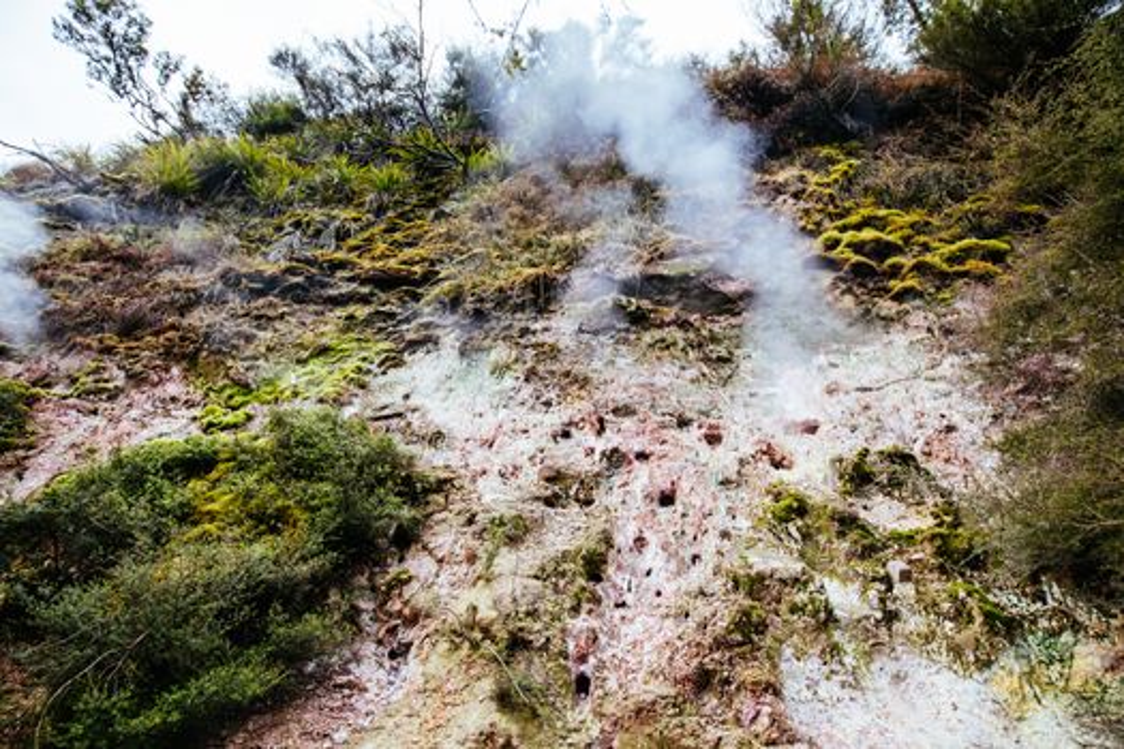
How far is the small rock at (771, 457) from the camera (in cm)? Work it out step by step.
Edges: (758, 442), (789, 468)
True span ≈ 28.7 cm
Apparent span = √((789 − 758)² + (468 − 442)²) = 40 px
Focal length ≈ 610 px
Depth = focal length × true span / apparent span = 610 × 28.7 / 40 = 437.7 cm
